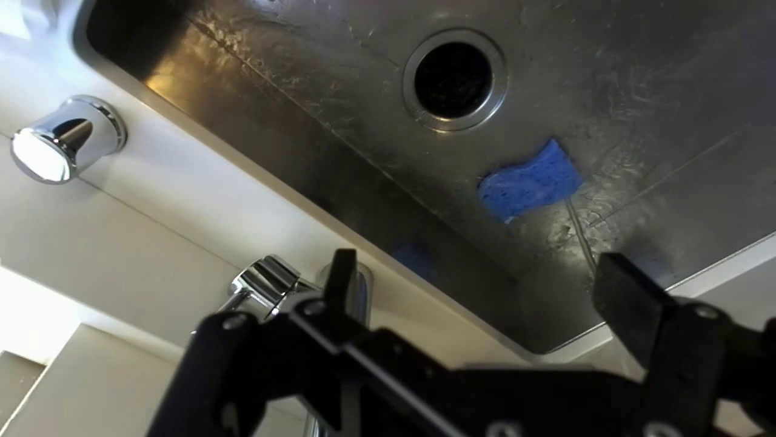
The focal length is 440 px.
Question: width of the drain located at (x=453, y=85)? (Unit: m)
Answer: 0.113

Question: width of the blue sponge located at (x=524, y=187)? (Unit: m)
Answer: 0.062

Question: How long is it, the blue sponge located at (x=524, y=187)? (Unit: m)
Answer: 0.112

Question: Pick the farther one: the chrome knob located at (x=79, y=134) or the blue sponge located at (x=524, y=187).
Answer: blue sponge

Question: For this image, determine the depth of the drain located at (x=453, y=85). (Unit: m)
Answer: 0.496

